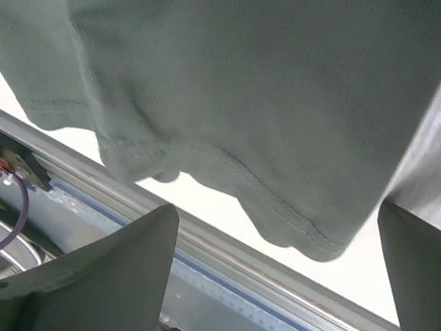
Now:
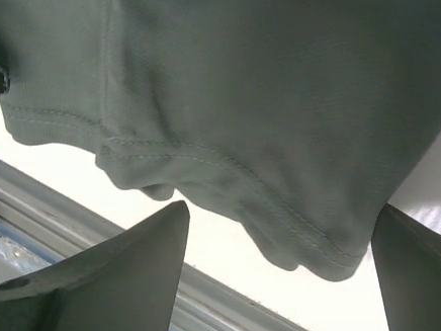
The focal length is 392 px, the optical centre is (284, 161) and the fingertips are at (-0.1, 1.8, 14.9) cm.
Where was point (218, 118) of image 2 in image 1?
[201, 115]
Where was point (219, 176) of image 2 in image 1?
[214, 164]
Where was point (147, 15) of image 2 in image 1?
[108, 38]
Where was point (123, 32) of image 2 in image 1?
[89, 57]
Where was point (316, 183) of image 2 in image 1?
[300, 175]
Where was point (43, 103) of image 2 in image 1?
[52, 96]
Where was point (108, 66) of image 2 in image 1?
[86, 85]
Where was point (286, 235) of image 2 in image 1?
[276, 221]
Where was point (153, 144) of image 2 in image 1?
[144, 144]
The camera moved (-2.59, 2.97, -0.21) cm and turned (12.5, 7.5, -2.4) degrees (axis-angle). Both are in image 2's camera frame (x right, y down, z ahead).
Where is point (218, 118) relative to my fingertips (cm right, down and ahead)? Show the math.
Same point in image 1: (201, 115)
Lens distortion: small
Without the rotation = (201, 115) rotated by (-12.5, -7.5, 2.4) degrees = (146, 196)
Disparity in y = 196 − 118 = 78 px
Pixels from centre = 196 − 161 = 35 px
Depth = (focal length × move down − pixels from centre × move ahead) / disparity = (392 × 2.97 − 35 × (-0.21)) / 78 = (1164.24 − (-7.35)) / 78 = 1171.59 / 78 = 15.0 cm
Right of the camera = (x − centre x) × depth / focal length = (218 − 284) × 15.0 / 392 = -2.5 cm
Down from the camera = (y − centre y) × depth / focal length = (118 − 161) × 15.0 / 392 = -1.6 cm
From the fingertips = (right, down, depth) − fingertips = (-2.5, -1.6, 15.0) − (-0.1, 1.8, 14.9) = (-2.4, -3.4, 0.1) cm
Between the fingers? no
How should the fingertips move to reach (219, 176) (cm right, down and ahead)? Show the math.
Same point in image 1: (214, 164)
Lens distortion: small
Without the rotation = (214, 164) rotated by (-12.5, -7.5, 2.4) degrees = (155, 248)
Disparity in y = 248 − 176 = 72 px
Pixels from centre = 248 − 161 = 87 px
Depth = (focal length × move down − pixels from centre × move ahead) / disparity = (392 × 2.97 − 87 × (-0.21)) / 72 = (1164.24 − (-18.27)) / 72 = 1182.51 / 72 = 16.4 cm
Right of the camera = (x − centre x) × depth / focal length = (219 − 284) × 16.4 / 392 = -2.7 cm
Down from the camera = (y − centre y) × depth / focal length = (176 − 161) × 16.4 / 392 = 0.6 cm
From the fingertips = (right, down, depth) − fingertips = (-2.7, 0.6, 16.4) − (-0.1, 1.8, 14.9) = (-2.6, -1.2, 1.5) cm
Between the fingers? no
